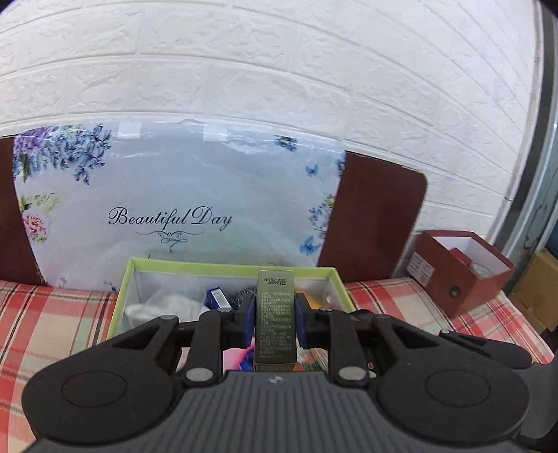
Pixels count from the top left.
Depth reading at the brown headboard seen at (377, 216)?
42.9 cm
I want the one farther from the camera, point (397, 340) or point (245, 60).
point (245, 60)
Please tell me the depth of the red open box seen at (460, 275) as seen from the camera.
40.5 cm
